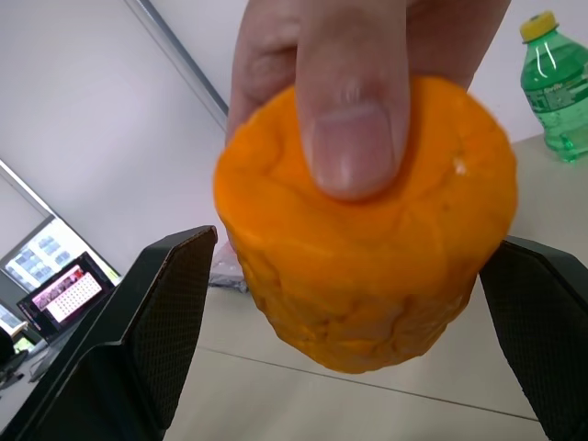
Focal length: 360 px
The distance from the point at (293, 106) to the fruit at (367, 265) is 3.8 centimeters.
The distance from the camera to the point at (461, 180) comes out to 6.8 centimeters.
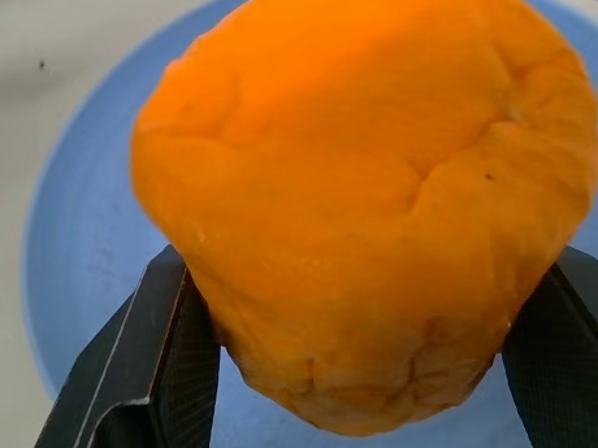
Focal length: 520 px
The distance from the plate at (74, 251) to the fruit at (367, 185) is 13.5 centimeters.
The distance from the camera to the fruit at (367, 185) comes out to 6.0 centimeters.
